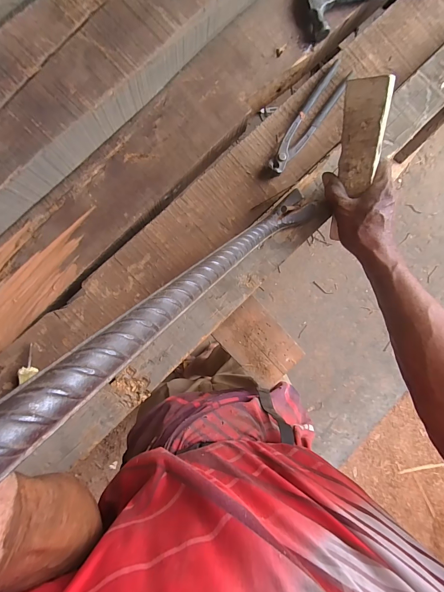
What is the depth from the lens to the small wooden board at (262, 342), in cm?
55.3
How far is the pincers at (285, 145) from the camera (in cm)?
46.7
